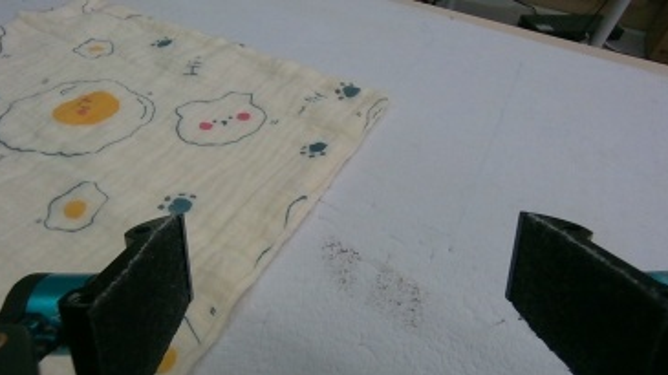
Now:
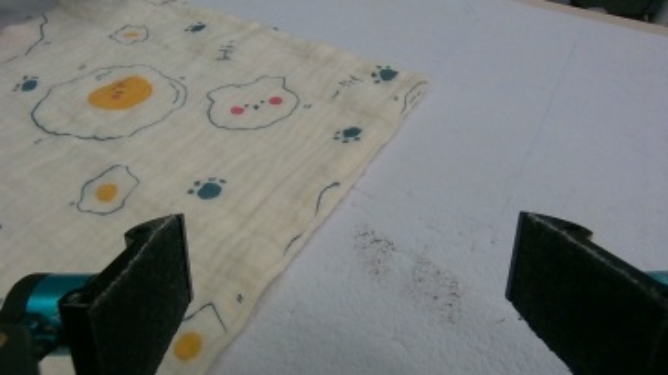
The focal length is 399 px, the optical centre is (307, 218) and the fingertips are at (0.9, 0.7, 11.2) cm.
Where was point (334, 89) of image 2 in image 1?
[300, 105]
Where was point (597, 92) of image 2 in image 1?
[542, 109]
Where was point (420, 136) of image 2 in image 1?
[381, 150]
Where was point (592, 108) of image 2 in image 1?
[537, 124]
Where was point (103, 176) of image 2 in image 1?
[71, 193]
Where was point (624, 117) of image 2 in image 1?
[566, 133]
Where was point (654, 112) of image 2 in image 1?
[592, 128]
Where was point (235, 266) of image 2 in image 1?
[207, 279]
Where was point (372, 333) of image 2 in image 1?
[340, 340]
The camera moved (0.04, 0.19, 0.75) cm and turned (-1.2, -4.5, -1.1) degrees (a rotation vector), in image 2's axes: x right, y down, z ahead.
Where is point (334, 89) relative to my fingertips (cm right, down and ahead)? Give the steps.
Match in image 1: (300, 105)
Lens distortion: small
Corrected for the turn = (300, 105) rotated by (1.2, 4.5, 1.1) degrees = (334, 96)
Disparity in y = 96 - 89 = 7 px, too small to triangulate
Estimated depth ~ 24.5 cm
Right of the camera = (x - centre x) * depth / focal length = (334 - 307) * 24.5 / 399 = 1.7 cm
Down from the camera = (y - centre y) * depth / focal length = (89 - 218) * 24.5 / 399 = -7.9 cm
From the fingertips = (right, down, depth) - fingertips = (1.7, -7.9, 24.5) - (0.9, 0.7, 11.2) = (0.8, -8.6, 13.3) cm
Between the fingers? no
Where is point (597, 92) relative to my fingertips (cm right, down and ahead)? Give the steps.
Match in image 1: (542, 109)
Lens distortion: small
Corrected for the turn = (542, 109) rotated by (1.2, 4.5, 1.1) degrees = (590, 99)
Disparity in x = 590 - 597 = -7 px, too small to triangulate
Estimated depth ~ 24.3 cm
Right of the camera ~ 17.9 cm
Down from the camera ~ -7.8 cm
From the fingertips = (right, down, depth) - fingertips = (17.9, -7.8, 24.3) - (0.9, 0.7, 11.2) = (17.0, -8.5, 13.1) cm
Between the fingers? no
